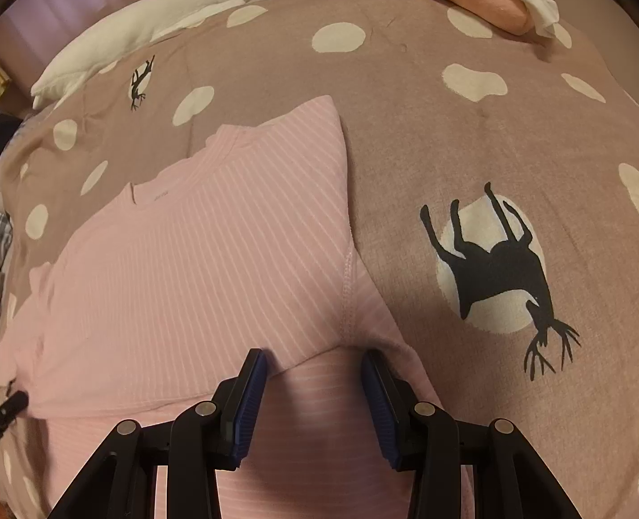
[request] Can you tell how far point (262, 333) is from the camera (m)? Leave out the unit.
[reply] 0.121
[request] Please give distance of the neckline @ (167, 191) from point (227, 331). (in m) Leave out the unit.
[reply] 0.157
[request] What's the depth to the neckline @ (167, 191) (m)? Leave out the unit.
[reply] 0.213
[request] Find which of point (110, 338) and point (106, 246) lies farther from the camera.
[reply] point (106, 246)
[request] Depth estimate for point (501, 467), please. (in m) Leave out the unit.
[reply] 0.045
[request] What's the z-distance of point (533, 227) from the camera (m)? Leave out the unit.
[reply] 0.120
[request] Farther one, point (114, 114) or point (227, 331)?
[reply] point (114, 114)
